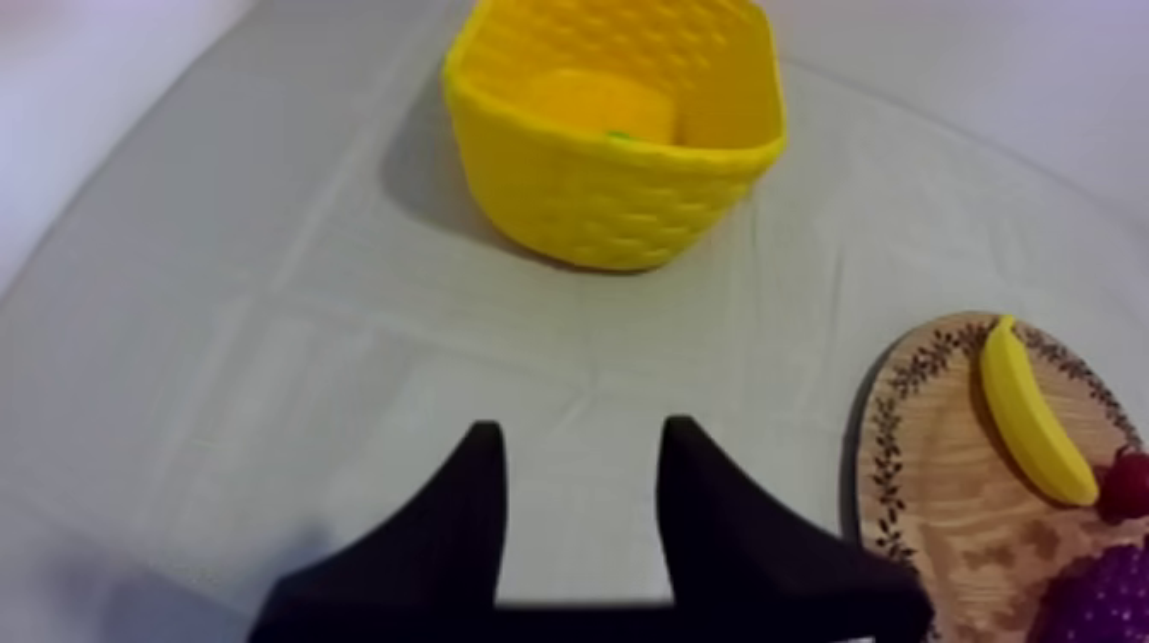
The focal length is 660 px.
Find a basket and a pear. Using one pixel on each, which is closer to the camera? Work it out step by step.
Basket: pixel (616, 187), depth ≈ 33.8 cm
Pear: pixel (607, 106), depth ≈ 49.9 cm
Compare the depths: 33.8 < 49.9
Closer to the camera: basket
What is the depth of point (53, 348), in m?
0.327
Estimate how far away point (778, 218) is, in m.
0.482
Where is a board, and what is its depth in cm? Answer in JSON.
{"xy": [932, 464], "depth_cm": 36.8}
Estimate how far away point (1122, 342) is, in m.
0.470
